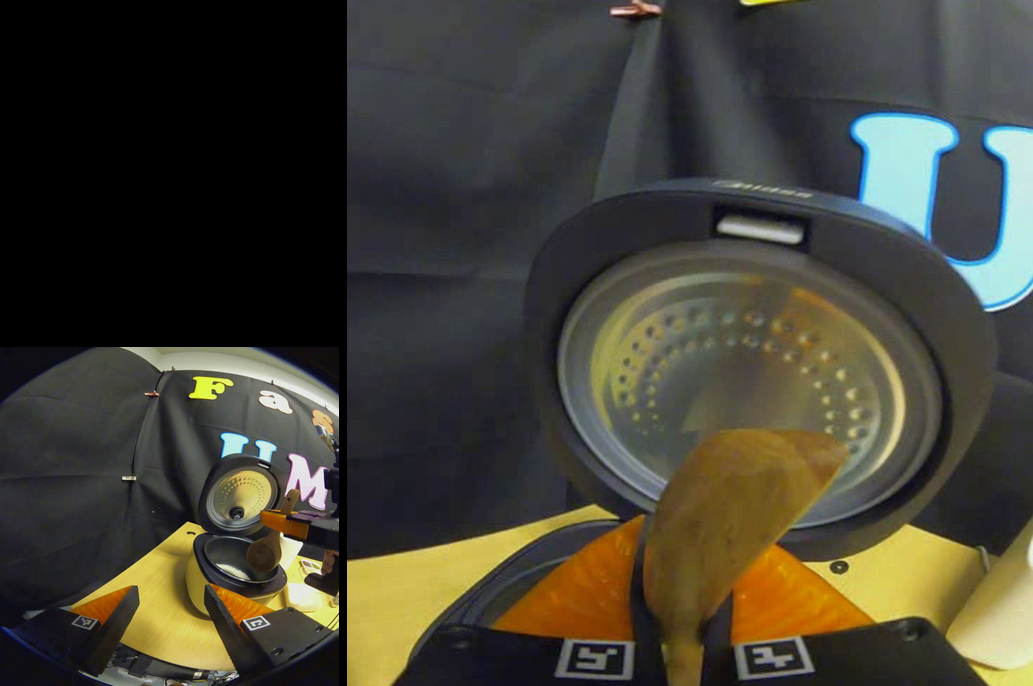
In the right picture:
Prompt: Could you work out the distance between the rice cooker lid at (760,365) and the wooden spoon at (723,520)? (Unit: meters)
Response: 0.123 m

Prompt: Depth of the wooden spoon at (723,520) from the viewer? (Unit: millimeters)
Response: 88 mm

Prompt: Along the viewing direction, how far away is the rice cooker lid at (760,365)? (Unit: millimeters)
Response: 205 mm

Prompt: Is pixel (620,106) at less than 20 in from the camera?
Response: no

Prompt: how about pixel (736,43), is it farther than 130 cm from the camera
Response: no

